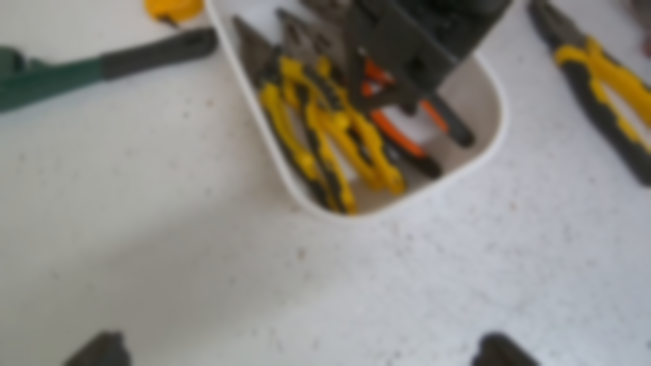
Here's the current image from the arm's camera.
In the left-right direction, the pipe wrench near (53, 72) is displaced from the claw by 0.23 metres to the left.
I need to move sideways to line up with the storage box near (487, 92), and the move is 0.13 metres to the right.
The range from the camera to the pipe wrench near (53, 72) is 0.33 metres.
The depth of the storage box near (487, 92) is 0.26 metres.
